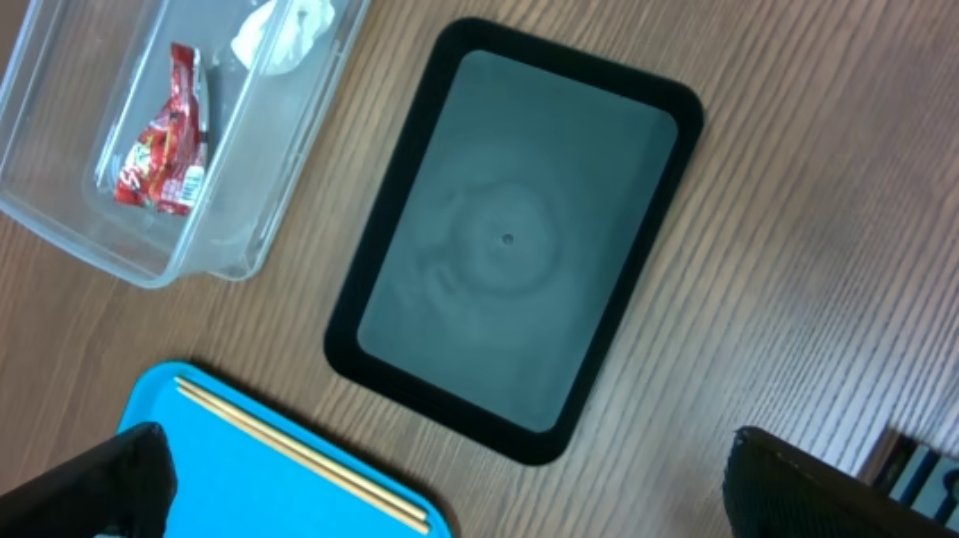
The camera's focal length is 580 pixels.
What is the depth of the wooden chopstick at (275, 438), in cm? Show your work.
True span ≈ 24.1 cm
Edge pixels: (177, 383), (428, 524)
Span in the image = √((428 − 177)² + (524 − 383)²) = 288 px
Distance from the camera = focal length × true span / span in the image = 580 × 24.1 / 288 = 48.5 cm
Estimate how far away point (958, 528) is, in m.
0.352
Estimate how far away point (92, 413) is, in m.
0.521
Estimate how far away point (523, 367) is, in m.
0.428
